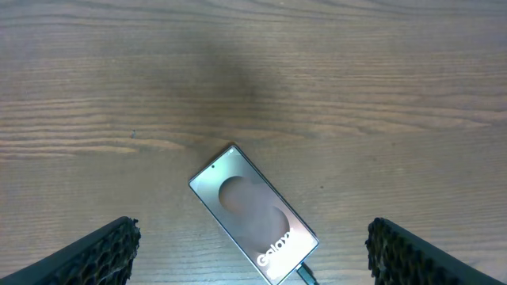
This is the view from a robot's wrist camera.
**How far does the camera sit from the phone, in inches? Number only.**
12.3

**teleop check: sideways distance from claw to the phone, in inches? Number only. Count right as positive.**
+0.5

